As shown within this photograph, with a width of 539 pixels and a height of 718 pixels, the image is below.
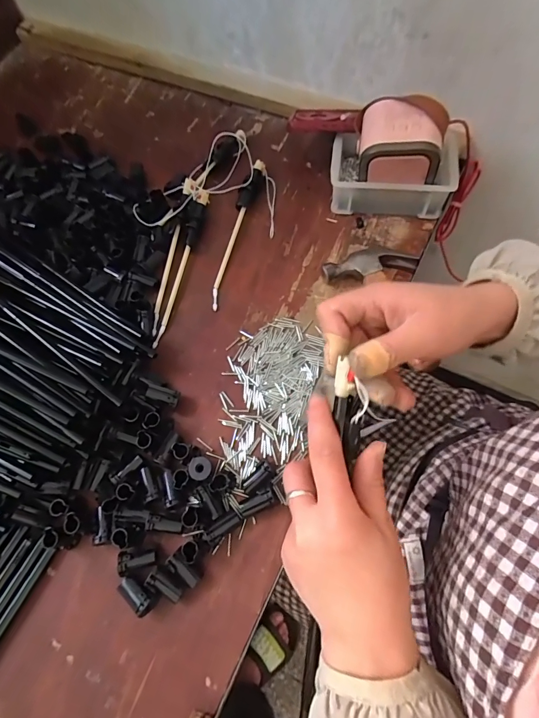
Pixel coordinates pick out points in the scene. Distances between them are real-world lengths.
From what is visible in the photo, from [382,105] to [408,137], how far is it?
0.190ft

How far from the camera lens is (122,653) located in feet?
1.117

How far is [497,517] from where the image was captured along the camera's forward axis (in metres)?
0.212

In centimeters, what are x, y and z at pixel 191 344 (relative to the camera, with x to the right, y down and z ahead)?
(-9.4, -1.7, 44.6)

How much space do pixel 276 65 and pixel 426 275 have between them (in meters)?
0.445

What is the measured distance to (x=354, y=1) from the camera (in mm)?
431

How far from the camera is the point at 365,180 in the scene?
0.442 meters

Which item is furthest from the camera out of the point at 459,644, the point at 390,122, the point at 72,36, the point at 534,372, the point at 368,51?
the point at 72,36

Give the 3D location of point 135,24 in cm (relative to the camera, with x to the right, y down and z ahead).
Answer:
(-23.0, -57.7, 63.9)

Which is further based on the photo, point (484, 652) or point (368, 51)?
point (368, 51)

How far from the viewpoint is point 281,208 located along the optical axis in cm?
51.7

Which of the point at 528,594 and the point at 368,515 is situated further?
the point at 368,515

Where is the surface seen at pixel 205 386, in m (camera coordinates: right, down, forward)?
(-0.074, 0.032, 0.425)

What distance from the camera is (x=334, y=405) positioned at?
23.9cm

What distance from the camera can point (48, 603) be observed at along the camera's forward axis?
0.359 meters

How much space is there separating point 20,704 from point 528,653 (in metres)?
0.419

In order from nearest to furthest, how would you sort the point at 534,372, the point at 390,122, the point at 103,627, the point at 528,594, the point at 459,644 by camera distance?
the point at 528,594
the point at 459,644
the point at 534,372
the point at 103,627
the point at 390,122

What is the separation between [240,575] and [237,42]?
689 mm

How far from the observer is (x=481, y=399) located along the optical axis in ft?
1.656

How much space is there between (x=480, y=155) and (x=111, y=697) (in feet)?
2.421

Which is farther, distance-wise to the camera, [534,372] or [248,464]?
[248,464]

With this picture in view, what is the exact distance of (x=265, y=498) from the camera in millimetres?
354

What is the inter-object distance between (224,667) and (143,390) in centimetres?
27.1
